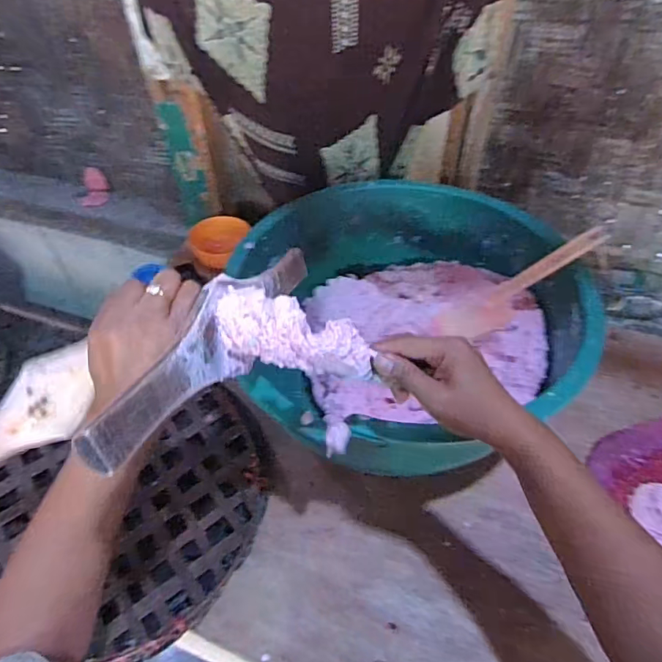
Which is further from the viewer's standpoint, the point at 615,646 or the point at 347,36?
the point at 347,36

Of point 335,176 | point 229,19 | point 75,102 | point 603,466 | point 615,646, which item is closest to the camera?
point 615,646

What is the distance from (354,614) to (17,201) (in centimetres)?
141.0

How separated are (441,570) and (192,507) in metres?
0.307

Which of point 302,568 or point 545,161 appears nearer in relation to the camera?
point 302,568

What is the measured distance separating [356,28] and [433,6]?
0.333 ft

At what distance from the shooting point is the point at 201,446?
2.084 ft

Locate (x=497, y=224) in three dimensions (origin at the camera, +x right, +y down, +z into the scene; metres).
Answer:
(0.236, -0.151, 0.750)

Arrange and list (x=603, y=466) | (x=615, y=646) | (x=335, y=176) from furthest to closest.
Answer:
(x=335, y=176)
(x=603, y=466)
(x=615, y=646)

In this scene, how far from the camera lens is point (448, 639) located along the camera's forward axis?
53.3cm

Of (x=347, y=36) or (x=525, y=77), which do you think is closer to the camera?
(x=347, y=36)

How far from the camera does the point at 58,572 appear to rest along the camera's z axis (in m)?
0.341

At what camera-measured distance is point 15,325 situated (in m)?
1.369

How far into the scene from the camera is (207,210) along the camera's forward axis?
111.0 cm

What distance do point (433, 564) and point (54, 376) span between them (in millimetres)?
472

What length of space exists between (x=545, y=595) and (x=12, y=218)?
154.1 centimetres

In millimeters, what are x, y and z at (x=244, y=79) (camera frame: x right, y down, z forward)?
(-136, -386, 781)

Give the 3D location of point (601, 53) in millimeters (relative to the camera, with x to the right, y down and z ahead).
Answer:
(365, -376, 738)

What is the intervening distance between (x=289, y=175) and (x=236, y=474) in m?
0.523

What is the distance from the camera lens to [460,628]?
54.0 cm

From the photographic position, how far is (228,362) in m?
0.353

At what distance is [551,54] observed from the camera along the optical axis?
0.756 m

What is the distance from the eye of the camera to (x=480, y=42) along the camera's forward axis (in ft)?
2.200
